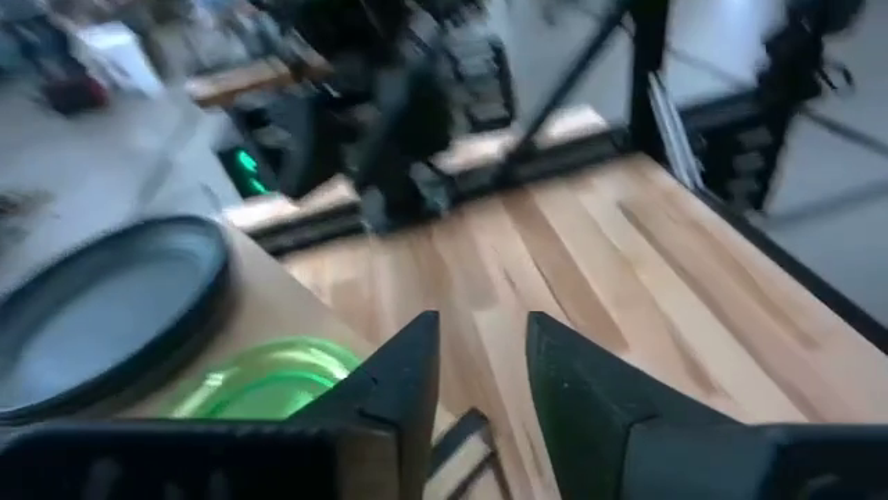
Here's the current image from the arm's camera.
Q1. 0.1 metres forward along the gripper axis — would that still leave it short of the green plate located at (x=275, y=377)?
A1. Yes

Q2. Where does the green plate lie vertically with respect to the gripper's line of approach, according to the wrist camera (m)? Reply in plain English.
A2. Jog 0.118 metres down.

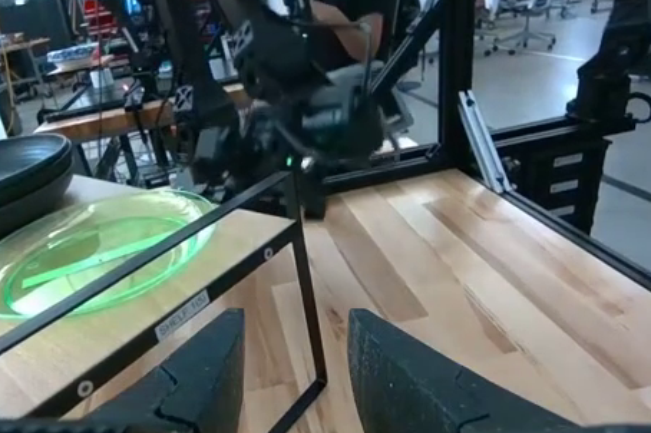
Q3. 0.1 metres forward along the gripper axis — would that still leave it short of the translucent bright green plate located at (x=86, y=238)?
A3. Yes

